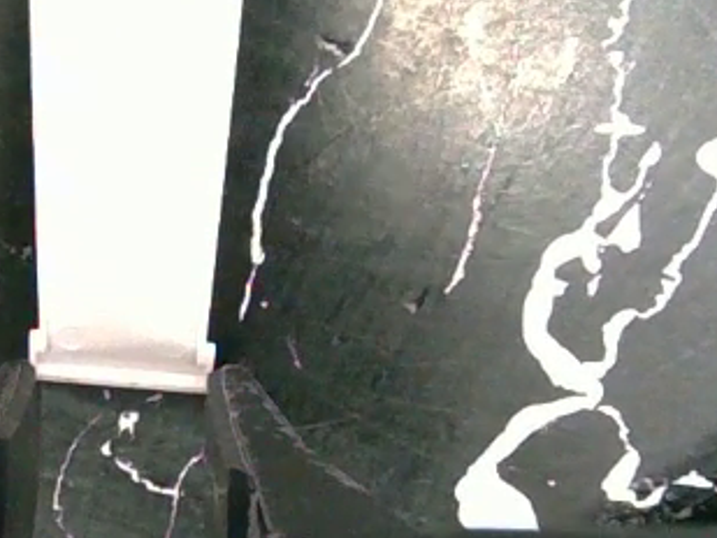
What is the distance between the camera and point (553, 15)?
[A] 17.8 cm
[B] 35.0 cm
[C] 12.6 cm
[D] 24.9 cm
C
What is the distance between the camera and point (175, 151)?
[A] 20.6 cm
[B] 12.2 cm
B
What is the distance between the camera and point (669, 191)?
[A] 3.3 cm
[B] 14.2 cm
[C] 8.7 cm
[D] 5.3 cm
B
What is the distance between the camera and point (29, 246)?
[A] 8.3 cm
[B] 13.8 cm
B
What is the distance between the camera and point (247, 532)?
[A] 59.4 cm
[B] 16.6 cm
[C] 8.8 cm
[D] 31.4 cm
C
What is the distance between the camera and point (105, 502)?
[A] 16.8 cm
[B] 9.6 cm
A
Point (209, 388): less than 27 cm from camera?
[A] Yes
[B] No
A
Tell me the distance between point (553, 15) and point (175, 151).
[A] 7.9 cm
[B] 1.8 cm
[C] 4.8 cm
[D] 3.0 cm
C
